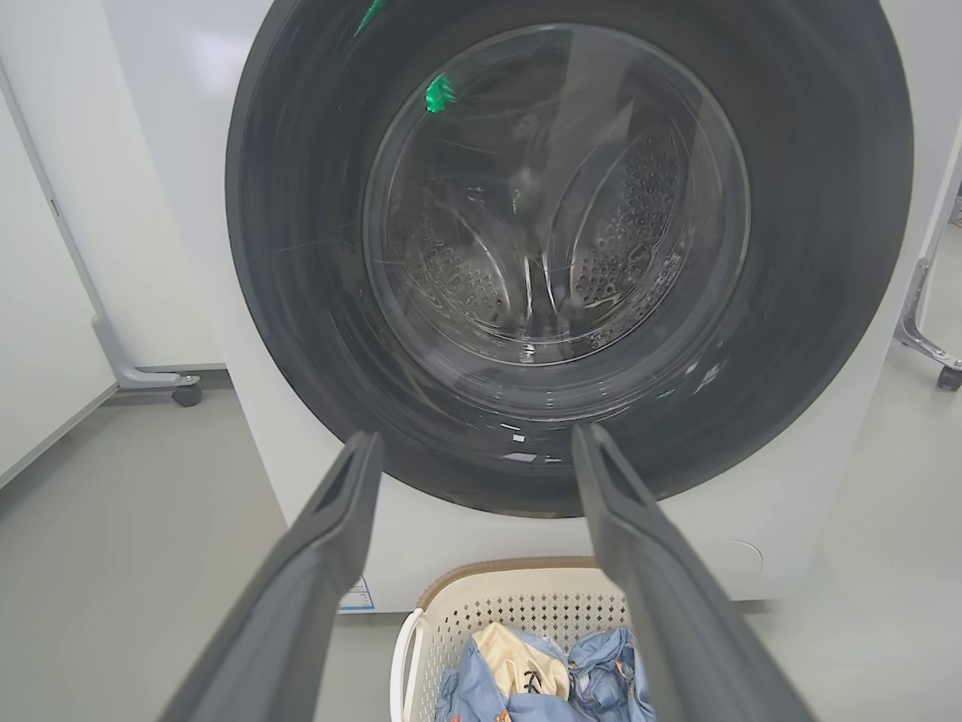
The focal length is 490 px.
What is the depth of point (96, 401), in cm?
94.6
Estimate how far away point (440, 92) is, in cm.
32.2
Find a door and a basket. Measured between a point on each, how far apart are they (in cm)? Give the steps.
Door: pixel (828, 202), depth ≈ 31.4 cm
Basket: pixel (516, 593), depth ≈ 48.7 cm
Offset in the image plane ≈ 37.7 cm
Depth offset = 48.7 - 31.4 = 17.3 cm
Total distance = √(offset in the image plane² + depth offset²) = √(37.7² + 17.3²) = 41.5 cm
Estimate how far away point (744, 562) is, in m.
0.506
